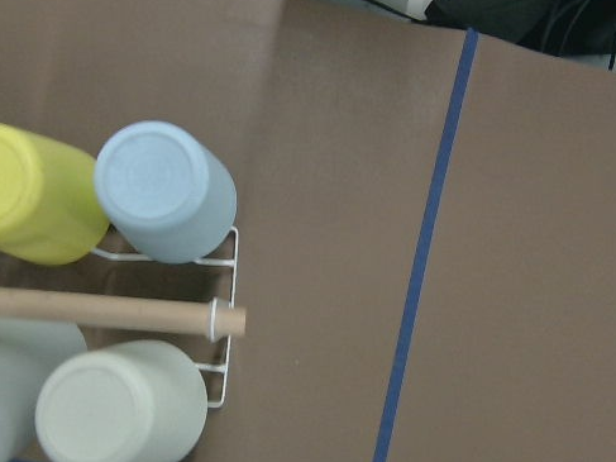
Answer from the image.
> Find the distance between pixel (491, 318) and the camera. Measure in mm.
452 millimeters.
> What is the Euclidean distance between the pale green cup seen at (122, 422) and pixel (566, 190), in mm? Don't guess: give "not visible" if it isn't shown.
374 millimeters.
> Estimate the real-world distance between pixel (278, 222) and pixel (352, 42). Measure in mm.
155 millimeters.
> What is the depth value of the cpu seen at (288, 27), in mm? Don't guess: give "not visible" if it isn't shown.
not visible
